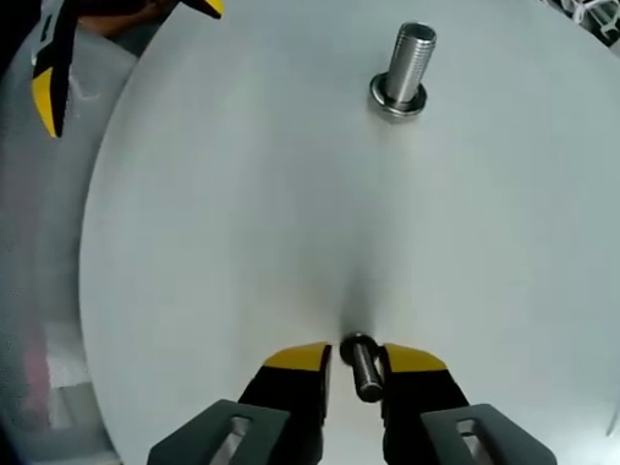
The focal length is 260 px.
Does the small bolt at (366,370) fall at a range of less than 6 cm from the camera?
No.

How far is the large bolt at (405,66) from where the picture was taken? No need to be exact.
Approx. 11 cm.

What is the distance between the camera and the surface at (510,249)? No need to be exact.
Approx. 13 cm.

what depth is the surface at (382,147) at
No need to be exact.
Approx. 15 cm.

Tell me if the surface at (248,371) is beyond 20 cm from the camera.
No.

